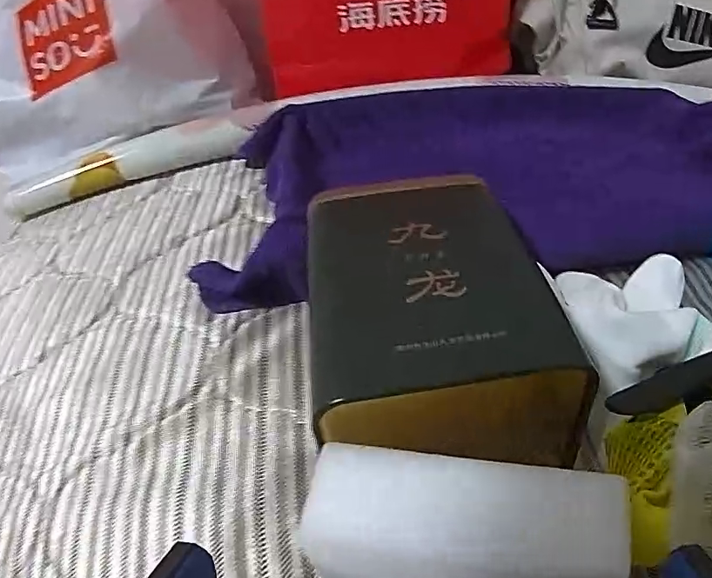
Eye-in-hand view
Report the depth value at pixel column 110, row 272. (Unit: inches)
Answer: 12.9
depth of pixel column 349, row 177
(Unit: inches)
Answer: 14.1
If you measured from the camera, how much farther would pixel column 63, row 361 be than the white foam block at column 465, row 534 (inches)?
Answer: 6.0
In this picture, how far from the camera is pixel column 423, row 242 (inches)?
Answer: 7.2
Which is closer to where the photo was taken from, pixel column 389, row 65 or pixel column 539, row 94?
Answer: pixel column 539, row 94
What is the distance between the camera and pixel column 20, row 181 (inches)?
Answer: 16.6
